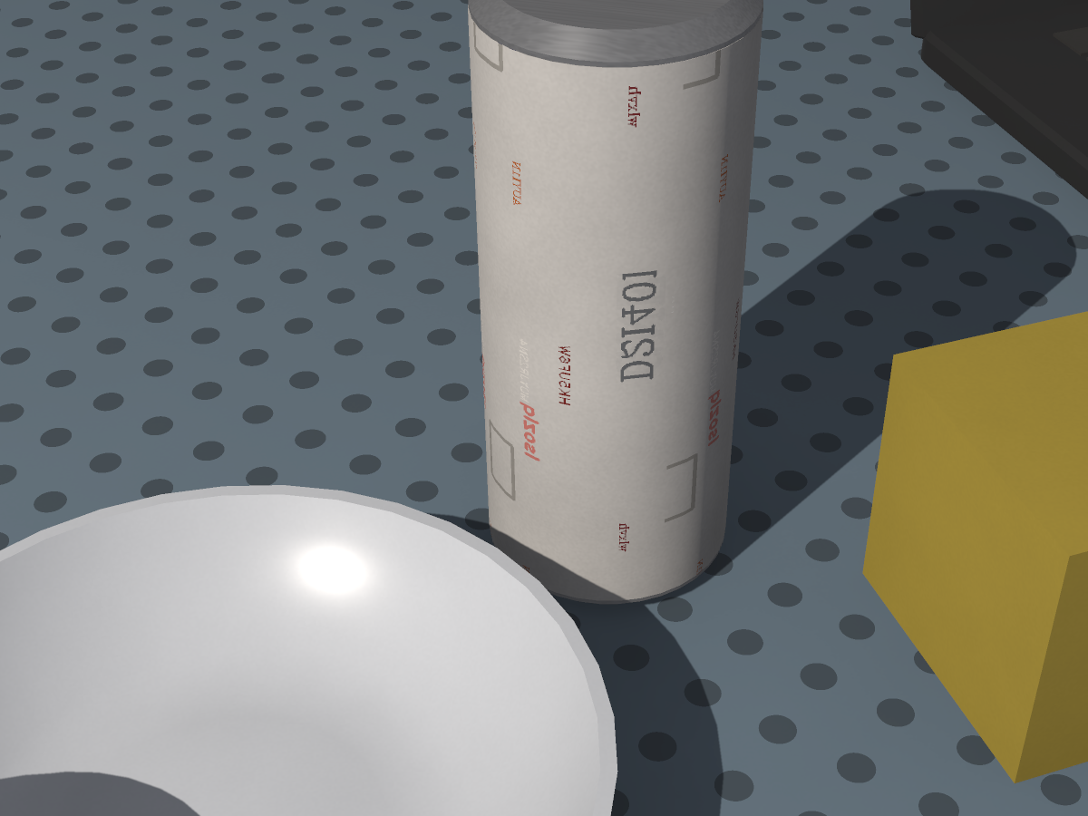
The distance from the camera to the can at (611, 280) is 31.0 centimeters.
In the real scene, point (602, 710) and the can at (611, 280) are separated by 7.8 centimeters, point to point.
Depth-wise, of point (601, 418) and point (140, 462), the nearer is point (601, 418).
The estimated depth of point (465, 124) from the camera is 53.9 centimeters.
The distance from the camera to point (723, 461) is 35.6 centimeters.
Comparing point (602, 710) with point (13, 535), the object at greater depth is point (13, 535).
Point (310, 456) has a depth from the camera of 40.7 centimeters.
